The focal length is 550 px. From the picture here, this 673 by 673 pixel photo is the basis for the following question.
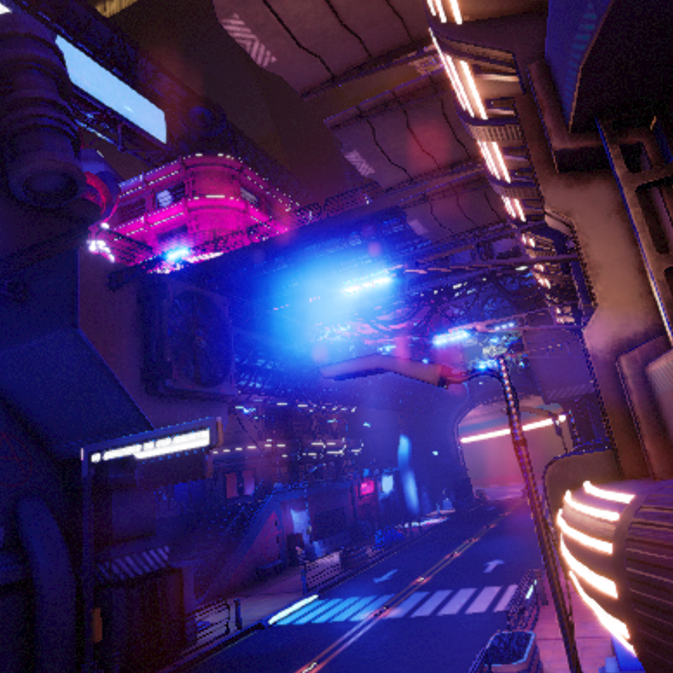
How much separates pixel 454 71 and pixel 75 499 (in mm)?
21414

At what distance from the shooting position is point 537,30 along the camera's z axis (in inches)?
176

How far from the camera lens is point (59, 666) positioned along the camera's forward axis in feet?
59.8

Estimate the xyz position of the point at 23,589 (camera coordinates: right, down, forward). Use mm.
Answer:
(-10168, 8112, 19033)

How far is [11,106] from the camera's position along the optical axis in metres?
20.9

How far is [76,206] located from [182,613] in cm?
1726

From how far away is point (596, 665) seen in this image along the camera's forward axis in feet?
43.9

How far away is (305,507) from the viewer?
41768 mm

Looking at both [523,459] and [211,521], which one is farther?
[211,521]

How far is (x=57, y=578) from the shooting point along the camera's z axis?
18.9 metres

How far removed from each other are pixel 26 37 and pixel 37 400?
1476cm

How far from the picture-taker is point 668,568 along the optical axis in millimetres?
1775

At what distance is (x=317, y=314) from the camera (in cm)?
3281

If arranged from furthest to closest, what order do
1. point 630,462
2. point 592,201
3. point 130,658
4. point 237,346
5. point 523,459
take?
point 237,346, point 130,658, point 523,459, point 592,201, point 630,462

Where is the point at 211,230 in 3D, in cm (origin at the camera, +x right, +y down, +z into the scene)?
(-1117, -969, 4955)

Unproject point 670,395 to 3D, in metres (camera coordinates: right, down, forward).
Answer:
(1.82, 0.31, 3.00)

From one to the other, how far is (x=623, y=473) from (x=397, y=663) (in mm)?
15295

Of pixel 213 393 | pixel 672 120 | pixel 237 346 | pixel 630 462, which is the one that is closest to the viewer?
pixel 672 120

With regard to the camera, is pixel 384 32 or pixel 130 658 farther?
pixel 130 658

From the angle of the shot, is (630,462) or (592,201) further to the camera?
(592,201)

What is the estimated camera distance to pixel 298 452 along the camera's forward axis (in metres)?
53.1

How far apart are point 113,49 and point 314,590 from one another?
50.1 m

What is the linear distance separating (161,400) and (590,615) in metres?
15.3
